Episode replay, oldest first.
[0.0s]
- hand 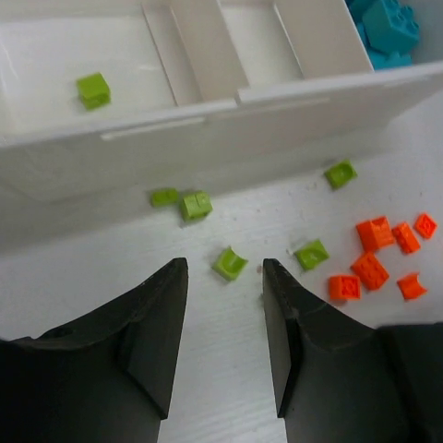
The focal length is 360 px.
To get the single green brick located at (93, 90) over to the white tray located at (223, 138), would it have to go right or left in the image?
right

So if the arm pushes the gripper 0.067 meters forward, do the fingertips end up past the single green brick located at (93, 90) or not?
no

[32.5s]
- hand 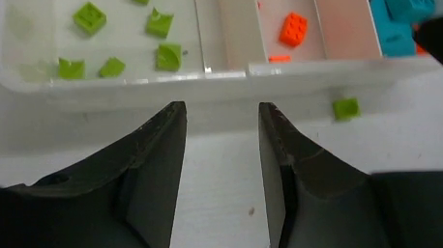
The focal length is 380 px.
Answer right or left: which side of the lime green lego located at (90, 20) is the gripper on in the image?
right

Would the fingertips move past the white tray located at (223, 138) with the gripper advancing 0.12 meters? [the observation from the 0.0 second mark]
yes

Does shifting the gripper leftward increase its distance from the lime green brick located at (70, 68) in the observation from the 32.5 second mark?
no

